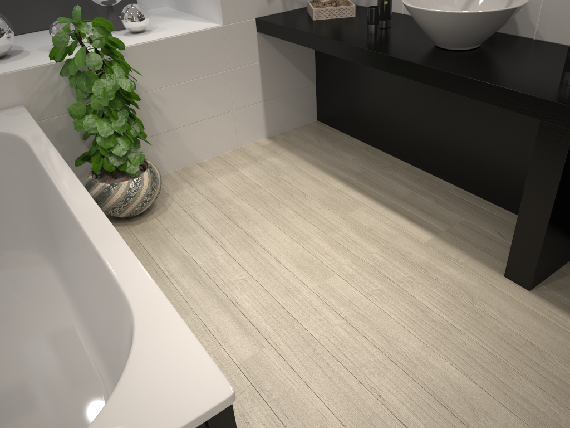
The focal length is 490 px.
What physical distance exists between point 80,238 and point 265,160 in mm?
1819

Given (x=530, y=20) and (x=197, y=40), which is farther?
(x=197, y=40)

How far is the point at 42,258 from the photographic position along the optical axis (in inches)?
97.9

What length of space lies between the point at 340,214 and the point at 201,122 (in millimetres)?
1152

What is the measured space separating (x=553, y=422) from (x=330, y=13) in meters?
2.39

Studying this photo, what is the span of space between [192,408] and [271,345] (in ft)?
3.31

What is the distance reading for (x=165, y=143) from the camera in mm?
3147

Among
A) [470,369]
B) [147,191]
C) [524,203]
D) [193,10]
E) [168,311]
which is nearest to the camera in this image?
[168,311]

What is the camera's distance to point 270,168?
3.22m

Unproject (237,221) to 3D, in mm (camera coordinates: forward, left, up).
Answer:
(2732, 264, -131)

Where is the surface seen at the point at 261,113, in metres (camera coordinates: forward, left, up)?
(3.49, 0.16, 0.60)

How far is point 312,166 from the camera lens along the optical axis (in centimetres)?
320

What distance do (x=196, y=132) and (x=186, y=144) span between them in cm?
10

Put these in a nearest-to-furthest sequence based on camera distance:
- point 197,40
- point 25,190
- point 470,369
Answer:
1. point 470,369
2. point 25,190
3. point 197,40

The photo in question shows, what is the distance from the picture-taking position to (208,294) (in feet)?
7.39

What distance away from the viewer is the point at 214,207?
287 centimetres

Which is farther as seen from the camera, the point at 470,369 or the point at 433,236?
the point at 433,236

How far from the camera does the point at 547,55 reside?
2.18 m

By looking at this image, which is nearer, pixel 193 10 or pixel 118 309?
pixel 118 309

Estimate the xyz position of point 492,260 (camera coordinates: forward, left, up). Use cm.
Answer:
(233, -98, -30)

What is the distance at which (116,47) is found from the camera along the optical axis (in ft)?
8.01

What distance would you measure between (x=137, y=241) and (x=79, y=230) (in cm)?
103

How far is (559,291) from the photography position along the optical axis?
7.01ft
